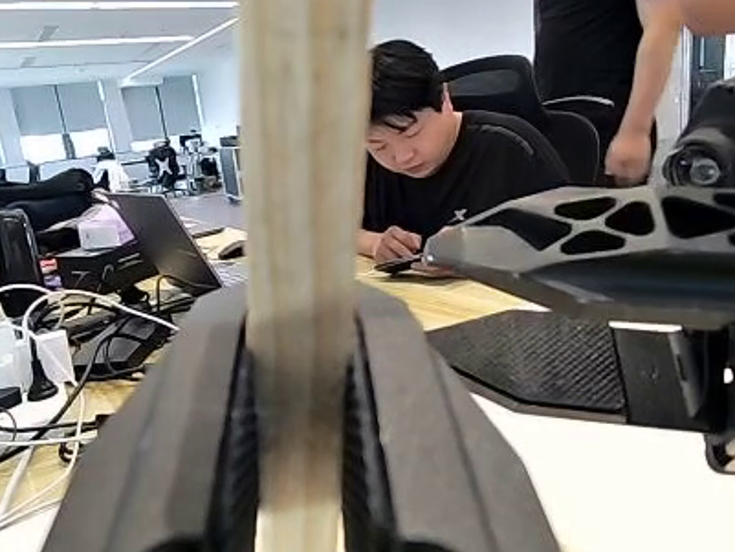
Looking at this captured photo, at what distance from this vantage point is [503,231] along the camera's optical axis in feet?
0.424

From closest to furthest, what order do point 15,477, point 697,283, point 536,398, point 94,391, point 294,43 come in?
point 294,43
point 697,283
point 536,398
point 15,477
point 94,391

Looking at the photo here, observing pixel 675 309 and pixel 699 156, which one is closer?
pixel 675 309

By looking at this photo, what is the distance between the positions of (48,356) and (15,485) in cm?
18.7

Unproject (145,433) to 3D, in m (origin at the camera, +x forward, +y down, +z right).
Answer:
(0.059, 0.018, -0.025)

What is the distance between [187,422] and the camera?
6.1cm

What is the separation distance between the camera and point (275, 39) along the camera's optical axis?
0.056 m

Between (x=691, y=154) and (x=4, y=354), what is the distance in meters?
0.706

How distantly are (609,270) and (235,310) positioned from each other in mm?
74

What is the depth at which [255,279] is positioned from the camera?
67 millimetres

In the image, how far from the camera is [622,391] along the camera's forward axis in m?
0.134

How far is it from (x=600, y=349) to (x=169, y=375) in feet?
0.337

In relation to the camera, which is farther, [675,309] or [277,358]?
[675,309]

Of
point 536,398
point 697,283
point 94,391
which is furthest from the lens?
point 94,391

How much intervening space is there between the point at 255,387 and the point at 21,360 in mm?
680

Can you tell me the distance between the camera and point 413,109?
95.6 cm

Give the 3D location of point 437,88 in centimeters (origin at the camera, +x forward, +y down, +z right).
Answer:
(97.3, -32.0, 11.6)

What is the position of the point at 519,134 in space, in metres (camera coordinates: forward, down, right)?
(1.054, -0.257, 0.273)

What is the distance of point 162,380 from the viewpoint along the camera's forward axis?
6.7 centimetres

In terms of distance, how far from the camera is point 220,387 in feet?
0.219

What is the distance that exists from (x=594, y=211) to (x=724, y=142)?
0.057 metres

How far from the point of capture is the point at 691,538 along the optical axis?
0.388m
